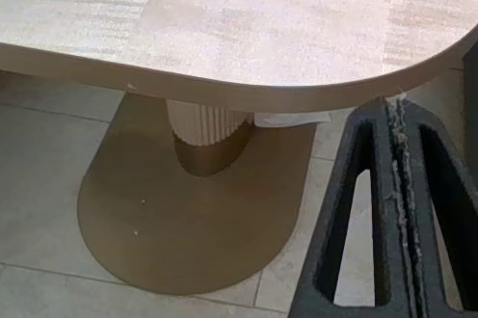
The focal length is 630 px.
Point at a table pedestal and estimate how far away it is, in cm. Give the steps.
Position in the image: (188, 229)
Edge pixels: (83, 182), (296, 219)
Span in pixels = √((296 - 83)² + (219 - 182)²) = 216 px
Physical span ≈ 38.7 cm
Distance from the camera = focal length · physical span / span in pixels = 630 · 38.7 / 216 = 112.9 cm
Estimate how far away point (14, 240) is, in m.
1.030
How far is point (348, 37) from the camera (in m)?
0.340
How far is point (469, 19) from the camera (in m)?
0.361
